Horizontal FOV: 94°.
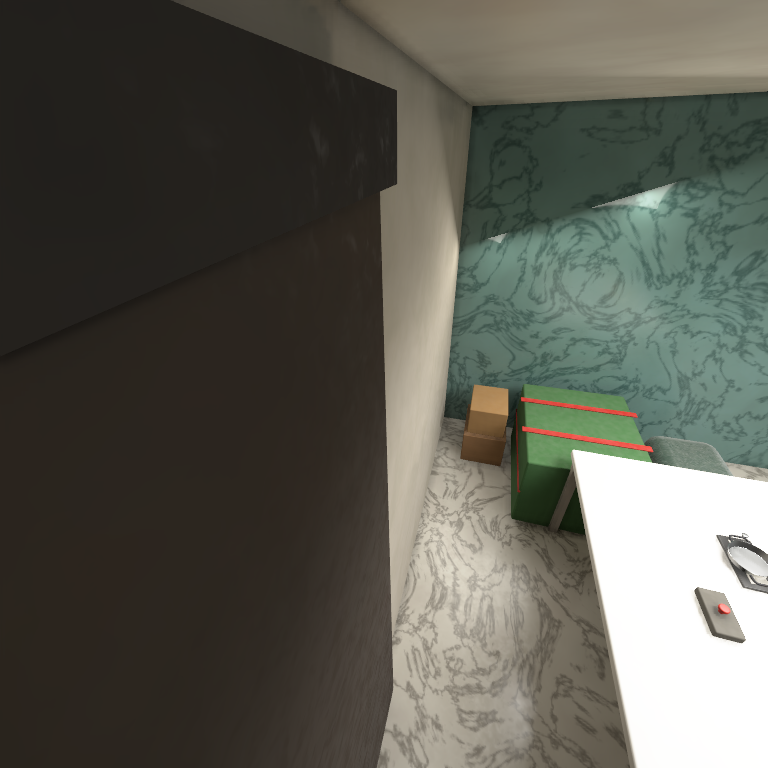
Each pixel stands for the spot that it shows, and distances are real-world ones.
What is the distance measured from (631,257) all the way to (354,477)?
2.748 meters

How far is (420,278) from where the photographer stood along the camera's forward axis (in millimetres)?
1365

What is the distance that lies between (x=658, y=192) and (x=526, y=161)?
0.835 m

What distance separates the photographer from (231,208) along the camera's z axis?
0.232 meters

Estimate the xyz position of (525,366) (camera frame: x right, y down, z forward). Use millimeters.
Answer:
(1244, -154, 3137)

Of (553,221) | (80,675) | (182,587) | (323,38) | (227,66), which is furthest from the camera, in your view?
(553,221)

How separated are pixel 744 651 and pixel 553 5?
209.6cm

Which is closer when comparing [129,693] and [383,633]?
[129,693]

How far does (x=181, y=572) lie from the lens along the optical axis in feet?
0.838

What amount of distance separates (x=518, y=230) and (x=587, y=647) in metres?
2.657

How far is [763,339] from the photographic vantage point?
8.264 feet

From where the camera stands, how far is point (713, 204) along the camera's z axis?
86.49 inches

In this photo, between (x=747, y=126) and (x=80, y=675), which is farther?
(x=747, y=126)

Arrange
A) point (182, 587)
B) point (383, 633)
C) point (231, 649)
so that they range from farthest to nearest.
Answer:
point (383, 633), point (231, 649), point (182, 587)

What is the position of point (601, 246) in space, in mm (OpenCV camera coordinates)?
(1513, -956, 2482)

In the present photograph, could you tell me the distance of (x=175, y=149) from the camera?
18.7cm

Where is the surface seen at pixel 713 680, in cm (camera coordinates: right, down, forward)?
(118.4, 106.5, 128.2)

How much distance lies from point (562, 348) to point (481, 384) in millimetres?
753

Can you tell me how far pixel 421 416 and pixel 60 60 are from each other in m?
1.878

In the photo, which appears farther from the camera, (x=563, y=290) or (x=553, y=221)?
(x=563, y=290)

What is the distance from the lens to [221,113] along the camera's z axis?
21.3 centimetres

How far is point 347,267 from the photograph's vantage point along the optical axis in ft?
1.552

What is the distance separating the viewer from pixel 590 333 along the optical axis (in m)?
2.827
